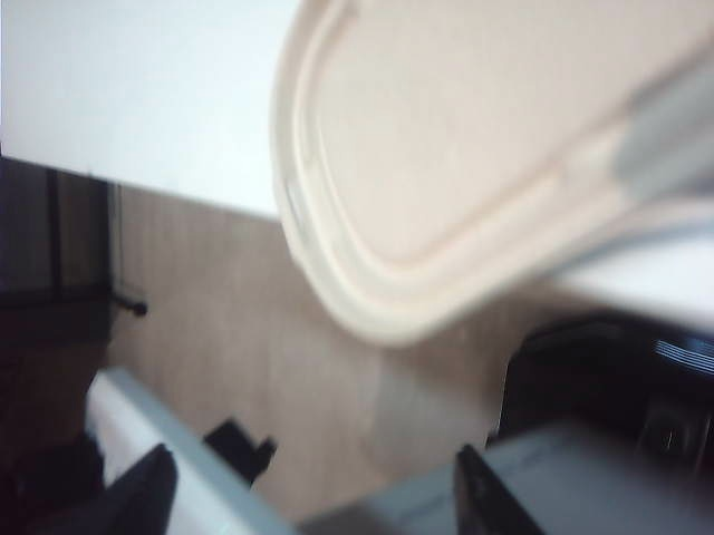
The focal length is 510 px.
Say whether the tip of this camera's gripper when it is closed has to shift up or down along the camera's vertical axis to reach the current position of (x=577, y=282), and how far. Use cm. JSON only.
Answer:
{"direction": "up", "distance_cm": 3.3}

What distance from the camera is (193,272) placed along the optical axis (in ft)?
5.820

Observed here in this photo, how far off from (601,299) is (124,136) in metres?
0.337

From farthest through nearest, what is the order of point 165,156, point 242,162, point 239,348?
point 239,348 > point 165,156 > point 242,162

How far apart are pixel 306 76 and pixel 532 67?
92 millimetres

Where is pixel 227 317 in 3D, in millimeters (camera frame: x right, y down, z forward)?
(-436, 164, 1622)

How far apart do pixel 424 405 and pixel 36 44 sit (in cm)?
86.3

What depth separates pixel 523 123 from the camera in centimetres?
13.2

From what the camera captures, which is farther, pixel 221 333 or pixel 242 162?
pixel 221 333

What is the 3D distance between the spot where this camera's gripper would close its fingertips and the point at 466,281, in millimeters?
74

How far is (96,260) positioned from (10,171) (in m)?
0.512

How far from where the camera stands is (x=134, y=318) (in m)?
2.239

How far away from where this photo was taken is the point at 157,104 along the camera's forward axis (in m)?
0.312

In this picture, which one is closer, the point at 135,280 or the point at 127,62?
the point at 127,62

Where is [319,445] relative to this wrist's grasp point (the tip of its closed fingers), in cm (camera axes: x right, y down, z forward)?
(-10.5, 42.8, 122.2)

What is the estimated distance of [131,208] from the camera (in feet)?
7.055

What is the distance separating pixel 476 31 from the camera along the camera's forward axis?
13.9cm

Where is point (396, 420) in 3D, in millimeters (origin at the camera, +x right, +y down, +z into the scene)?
(72, 337, 1103)

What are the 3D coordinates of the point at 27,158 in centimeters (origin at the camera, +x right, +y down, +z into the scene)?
(-39.2, -12.5, 59.4)

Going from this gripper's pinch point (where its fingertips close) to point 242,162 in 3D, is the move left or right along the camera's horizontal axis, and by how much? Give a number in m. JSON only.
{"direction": "left", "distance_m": 0.049}

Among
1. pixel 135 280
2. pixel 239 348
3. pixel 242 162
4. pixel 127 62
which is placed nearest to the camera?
pixel 242 162

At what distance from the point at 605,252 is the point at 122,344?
2578mm

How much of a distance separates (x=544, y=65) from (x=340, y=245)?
3.59 inches

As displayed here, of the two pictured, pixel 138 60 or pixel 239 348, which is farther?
pixel 239 348

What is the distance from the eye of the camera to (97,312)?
2.425m

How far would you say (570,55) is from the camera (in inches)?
4.78

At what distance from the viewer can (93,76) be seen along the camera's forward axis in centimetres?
39.5
